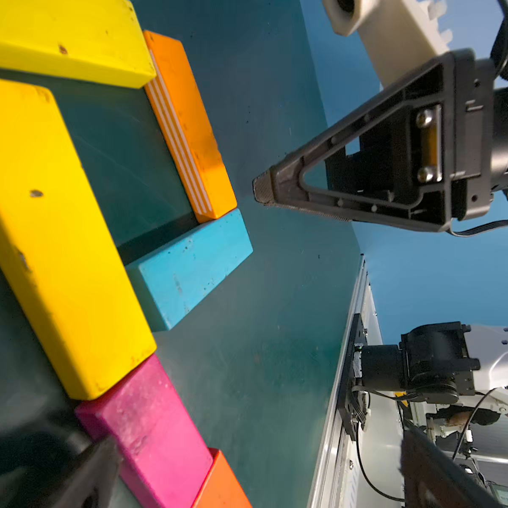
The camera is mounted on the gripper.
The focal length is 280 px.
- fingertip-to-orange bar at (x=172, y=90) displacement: 0.042 m to the left, 0.098 m up, 0.096 m forward.
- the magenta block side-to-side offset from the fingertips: 0.043 m to the left.
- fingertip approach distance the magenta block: 0.007 m.
